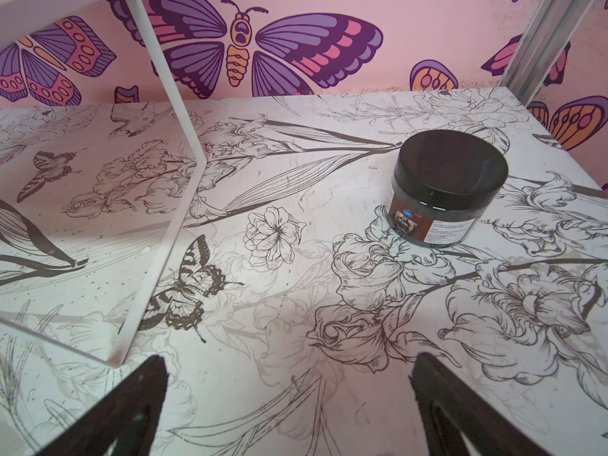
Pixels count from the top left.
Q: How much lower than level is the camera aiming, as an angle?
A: 51 degrees
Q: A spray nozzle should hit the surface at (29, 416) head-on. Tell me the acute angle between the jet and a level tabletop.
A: 90 degrees
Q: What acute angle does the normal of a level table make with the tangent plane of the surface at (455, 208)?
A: 4 degrees
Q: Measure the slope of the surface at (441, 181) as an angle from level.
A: 4 degrees
